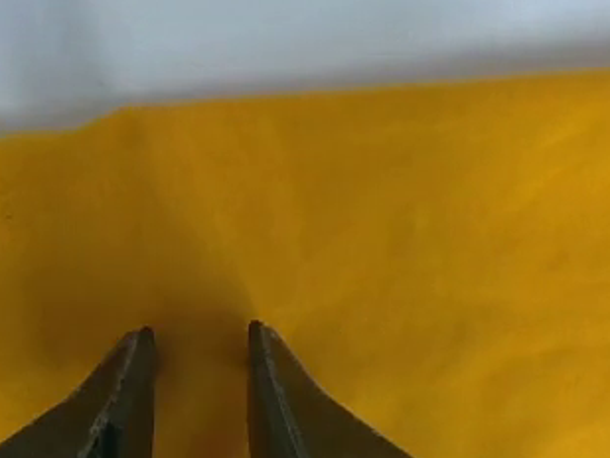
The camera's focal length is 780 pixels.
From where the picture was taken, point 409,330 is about 0.16 meters away.
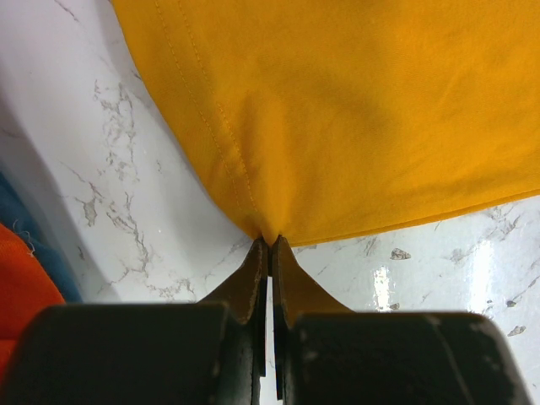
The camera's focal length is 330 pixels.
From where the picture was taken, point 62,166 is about 0.13 meters away.
